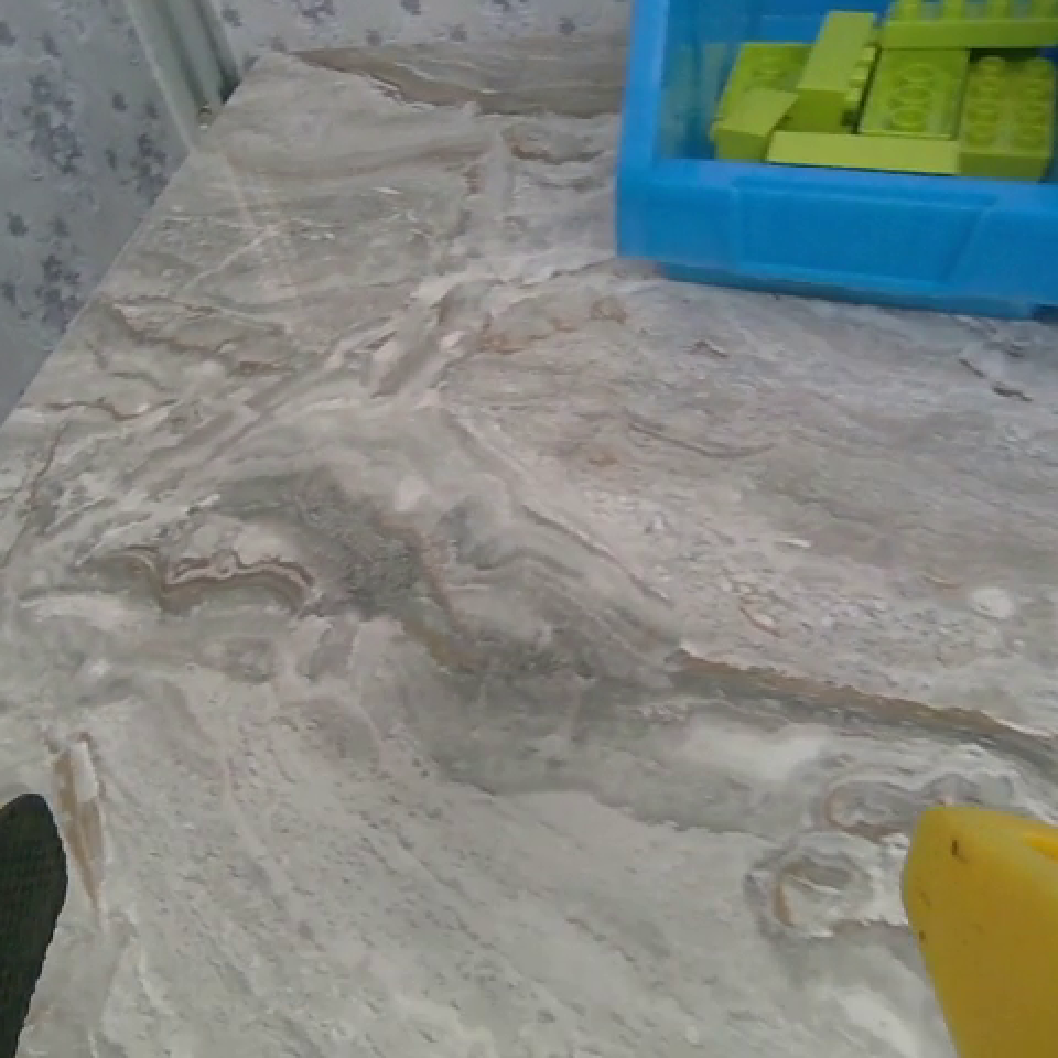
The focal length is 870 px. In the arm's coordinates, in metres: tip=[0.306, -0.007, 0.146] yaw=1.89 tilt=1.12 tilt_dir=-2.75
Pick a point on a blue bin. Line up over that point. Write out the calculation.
Blue bin: pixel (986, 247)
Spot straight below the gripper: (555, 1042)
Error right in the picture ≈ 0.147 m
Error up in the picture ≈ 0.200 m
Picture right, in the arm's axes = (cos(yaw), sin(yaw)) = (cos(1.89), sin(1.89)) = (-0.314, 0.949)
Picture up, in the arm's axes = (-sin(yaw), cos(yaw)) = (-0.949, -0.314)
Move = error right × picture right + error up × picture up = 0.147 × (-0.314, 0.949) + 0.200 × (-0.949, -0.314) = (-0.236, 0.077) m
Goal = tip + move = (0.306, -0.007) + (-0.236, 0.077) = (0.070, 0.070) m
Distance to move = √((-0.236)² + 0.077²) = 0.248 m
Lined up to begin with (within 0.02 m)? 0.248 ≥ 0.02, so no
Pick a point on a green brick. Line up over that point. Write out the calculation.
Green brick: pixel (918, 87)
Spot straight below the gripper: (555, 1042)
Error right in the picture ≈ 0.165 m
Error up in the picture ≈ 0.317 m
Picture right, in the arm's axes = (cos(yaw), sin(yaw)) = (cos(1.89), sin(1.89)) = (-0.314, 0.949)
Picture up, in the arm's axes = (-sin(yaw), cos(yaw)) = (-0.949, -0.314)
Move = error right × picture right + error up × picture up = 0.165 × (-0.314, 0.949) + 0.317 × (-0.949, -0.314) = (-0.353, 0.057) m
Goal = tip + move = (0.306, -0.007) + (-0.353, 0.057) = (-0.047, 0.050) m
Distance to move = √((-0.353)² + 0.057²) = 0.358 m
Lined up to begin with (within 0.02 m)? 0.358 ≥ 0.02, so no
